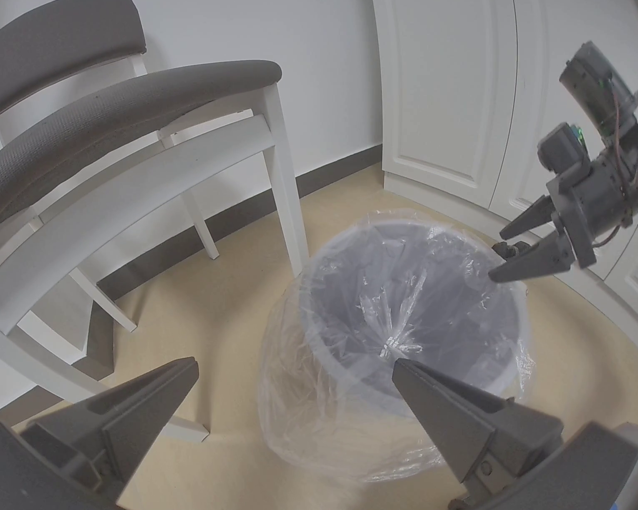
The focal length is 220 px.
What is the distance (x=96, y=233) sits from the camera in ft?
0.346

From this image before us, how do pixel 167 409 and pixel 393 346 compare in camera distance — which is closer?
pixel 167 409

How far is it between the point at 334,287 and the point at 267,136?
0.187 metres

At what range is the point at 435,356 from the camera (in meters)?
0.265

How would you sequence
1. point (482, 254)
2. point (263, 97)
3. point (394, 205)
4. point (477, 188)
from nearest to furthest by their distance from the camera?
point (263, 97) < point (482, 254) < point (477, 188) < point (394, 205)

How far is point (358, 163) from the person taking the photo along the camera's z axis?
99.2 centimetres

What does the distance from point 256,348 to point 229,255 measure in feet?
1.116

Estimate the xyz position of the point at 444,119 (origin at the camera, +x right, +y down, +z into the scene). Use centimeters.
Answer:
(36.2, -37.6, 50.6)

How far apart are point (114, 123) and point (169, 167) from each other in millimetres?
59

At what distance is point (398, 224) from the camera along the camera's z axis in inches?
10.94

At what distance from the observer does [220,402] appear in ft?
1.051

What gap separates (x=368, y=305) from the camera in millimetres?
310

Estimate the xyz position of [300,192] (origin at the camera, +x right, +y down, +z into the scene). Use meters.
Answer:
(-0.072, -0.256, 0.855)

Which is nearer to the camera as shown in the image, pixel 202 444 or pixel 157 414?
pixel 157 414

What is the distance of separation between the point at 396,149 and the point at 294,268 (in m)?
0.589

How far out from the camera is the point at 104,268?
1.529 feet

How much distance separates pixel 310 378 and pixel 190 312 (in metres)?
0.458

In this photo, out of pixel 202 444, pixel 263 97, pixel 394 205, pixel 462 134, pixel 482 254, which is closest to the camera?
pixel 263 97

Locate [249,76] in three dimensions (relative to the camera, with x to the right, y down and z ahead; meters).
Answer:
(-0.056, -0.157, 0.150)

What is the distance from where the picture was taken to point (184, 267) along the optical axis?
0.616 metres

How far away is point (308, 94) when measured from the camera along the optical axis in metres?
0.663

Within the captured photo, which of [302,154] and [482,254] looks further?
[302,154]

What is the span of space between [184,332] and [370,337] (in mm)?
424
